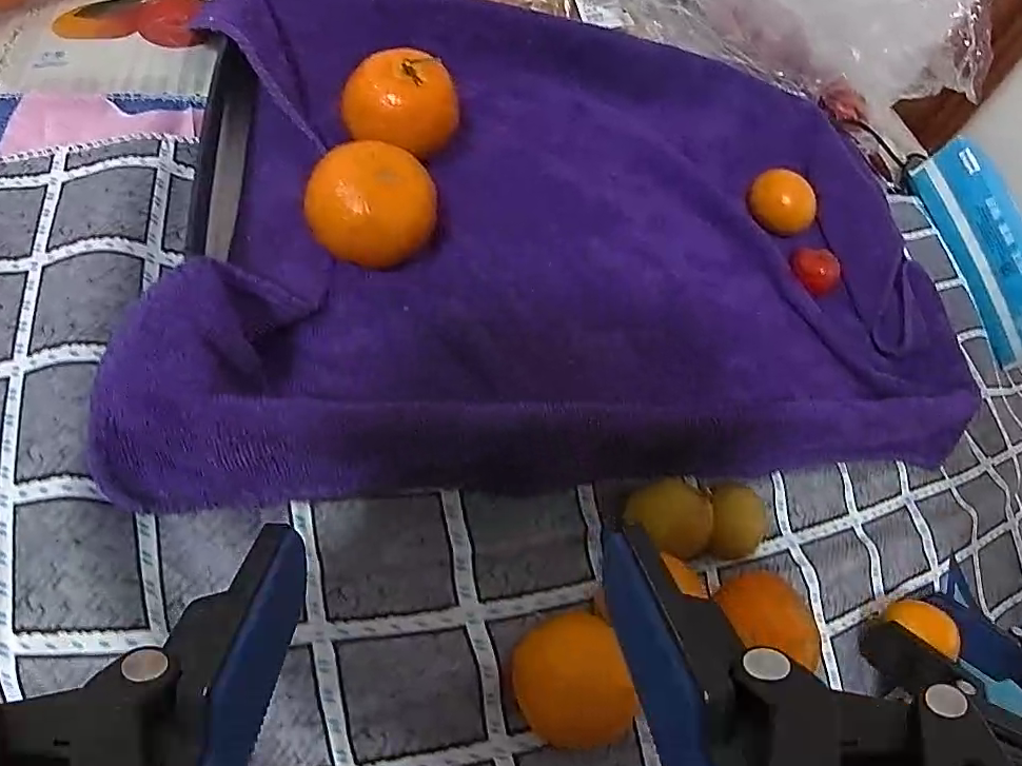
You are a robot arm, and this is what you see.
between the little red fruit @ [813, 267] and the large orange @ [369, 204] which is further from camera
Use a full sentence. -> Ranking the little red fruit @ [813, 267] and the large orange @ [369, 204] by depth, the farther comes out as the little red fruit.
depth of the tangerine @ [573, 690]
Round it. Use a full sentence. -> Judging by eye, the tangerine @ [573, 690] is 5 inches from the camera.
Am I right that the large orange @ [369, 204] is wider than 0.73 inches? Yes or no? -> yes
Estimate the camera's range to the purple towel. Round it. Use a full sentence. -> Looking through the camera, the purple towel is about 9 inches away.
